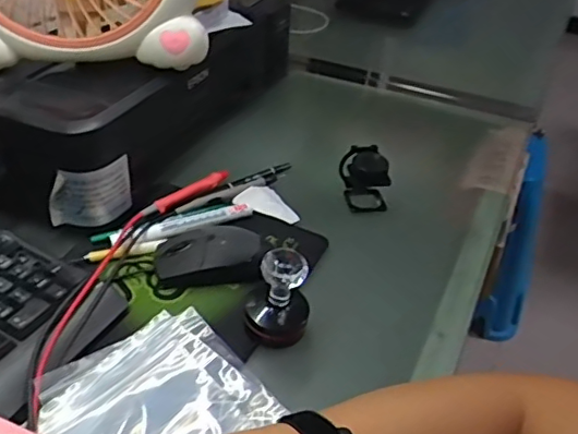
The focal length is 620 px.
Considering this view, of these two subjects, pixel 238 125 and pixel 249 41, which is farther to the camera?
pixel 238 125

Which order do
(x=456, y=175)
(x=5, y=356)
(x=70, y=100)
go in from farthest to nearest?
(x=456, y=175)
(x=70, y=100)
(x=5, y=356)

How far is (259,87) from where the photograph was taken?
881 mm

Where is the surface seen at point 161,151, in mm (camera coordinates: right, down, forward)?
(-205, -106, 991)

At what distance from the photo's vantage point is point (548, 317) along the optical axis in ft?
5.24

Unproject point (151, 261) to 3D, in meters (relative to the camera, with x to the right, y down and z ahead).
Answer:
(-0.128, 0.041, 0.573)

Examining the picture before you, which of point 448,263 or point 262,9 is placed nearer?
point 448,263

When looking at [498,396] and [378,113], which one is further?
[378,113]

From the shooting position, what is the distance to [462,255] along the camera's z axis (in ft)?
2.03

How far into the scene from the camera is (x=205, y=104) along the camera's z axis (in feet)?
3.02

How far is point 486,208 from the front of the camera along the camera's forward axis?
2.335 ft

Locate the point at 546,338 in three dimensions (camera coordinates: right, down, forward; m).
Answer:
(0.668, 0.315, 1.595)

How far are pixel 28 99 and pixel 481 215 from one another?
1.597 ft

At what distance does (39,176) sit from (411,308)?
36.0 cm

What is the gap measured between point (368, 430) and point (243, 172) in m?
0.65

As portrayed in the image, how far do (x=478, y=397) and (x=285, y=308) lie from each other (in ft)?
0.55

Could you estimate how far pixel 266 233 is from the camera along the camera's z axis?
62.8 centimetres

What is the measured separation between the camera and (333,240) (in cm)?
62.9

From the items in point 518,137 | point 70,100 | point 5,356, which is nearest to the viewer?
point 5,356

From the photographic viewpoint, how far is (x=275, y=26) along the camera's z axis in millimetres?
864

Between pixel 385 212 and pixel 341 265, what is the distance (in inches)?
4.14

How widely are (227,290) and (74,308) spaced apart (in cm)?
13.2

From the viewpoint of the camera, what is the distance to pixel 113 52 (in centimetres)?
59.8
